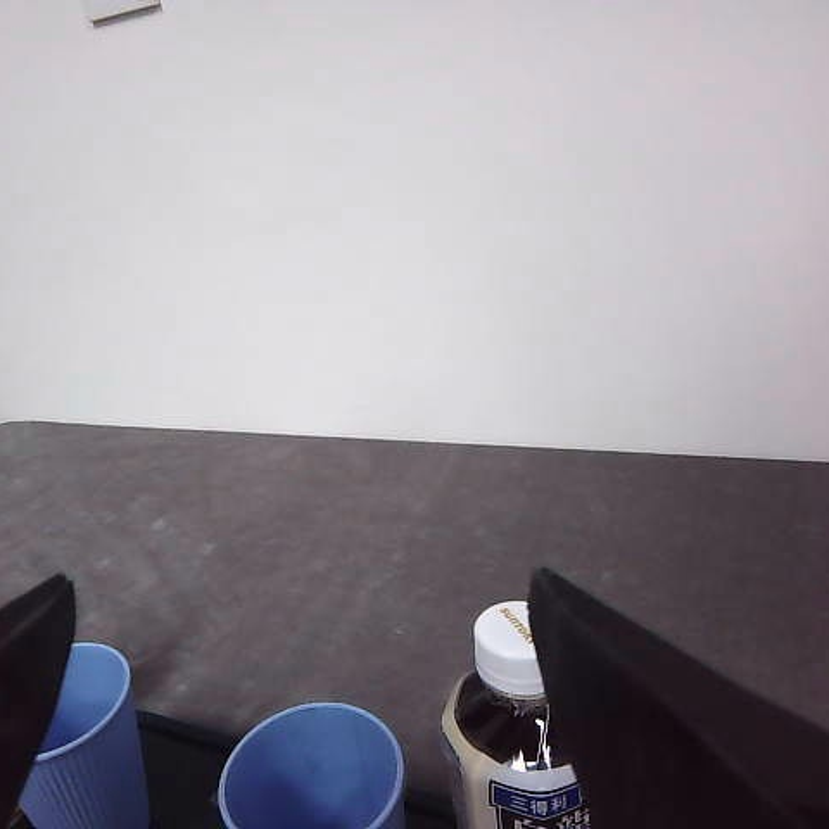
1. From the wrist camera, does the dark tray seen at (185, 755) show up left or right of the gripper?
left
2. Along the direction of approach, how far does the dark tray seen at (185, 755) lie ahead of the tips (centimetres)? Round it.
about 28 cm
